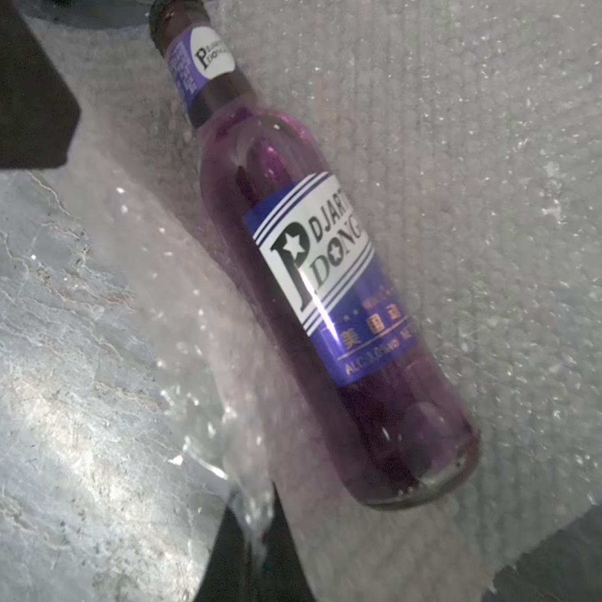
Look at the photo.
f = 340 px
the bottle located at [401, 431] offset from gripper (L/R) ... 44 mm right.
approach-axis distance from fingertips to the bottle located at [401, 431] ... 16 mm.
